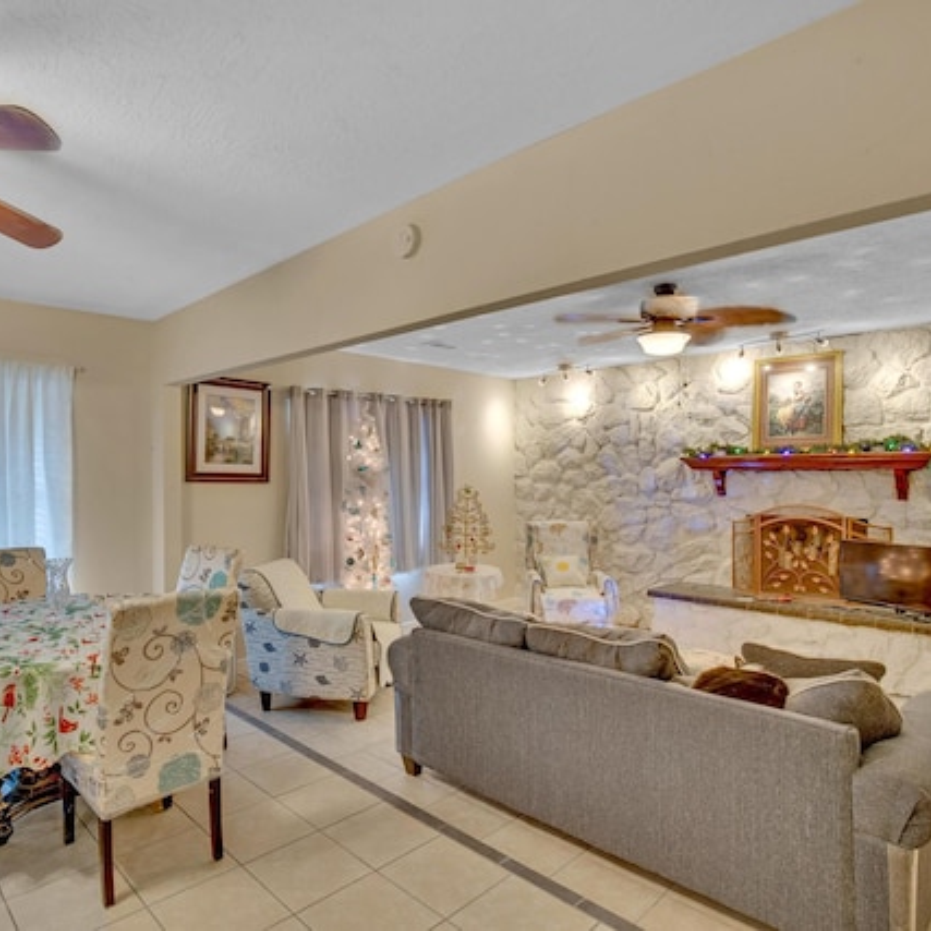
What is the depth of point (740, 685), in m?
1.997
